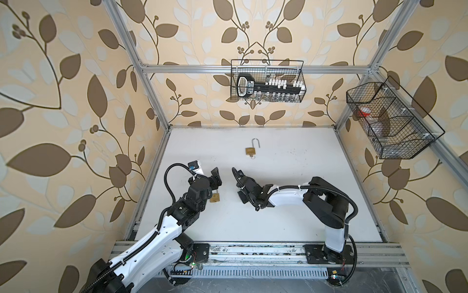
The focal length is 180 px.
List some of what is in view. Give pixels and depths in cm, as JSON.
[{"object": "large brass padlock", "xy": [249, 150], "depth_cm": 108.4}]
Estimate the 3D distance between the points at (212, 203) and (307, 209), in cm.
51.5
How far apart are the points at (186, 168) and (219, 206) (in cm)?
33.1
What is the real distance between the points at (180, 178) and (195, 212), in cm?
14.8
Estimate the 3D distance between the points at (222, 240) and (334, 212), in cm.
50.9
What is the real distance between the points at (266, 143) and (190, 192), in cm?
65.4
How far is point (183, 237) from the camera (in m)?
0.67
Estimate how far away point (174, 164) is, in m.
0.69
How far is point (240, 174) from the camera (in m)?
0.81
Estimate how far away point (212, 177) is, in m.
0.70
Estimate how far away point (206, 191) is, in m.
0.60
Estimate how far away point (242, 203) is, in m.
0.84
